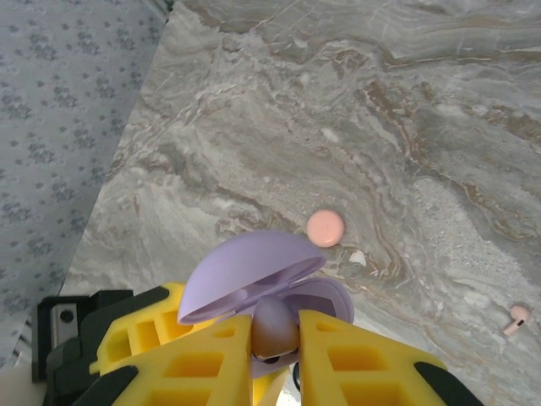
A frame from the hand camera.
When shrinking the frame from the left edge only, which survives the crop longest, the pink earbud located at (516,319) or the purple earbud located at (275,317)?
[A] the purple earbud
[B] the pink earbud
[B] the pink earbud
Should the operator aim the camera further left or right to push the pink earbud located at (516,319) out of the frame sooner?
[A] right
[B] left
[B] left
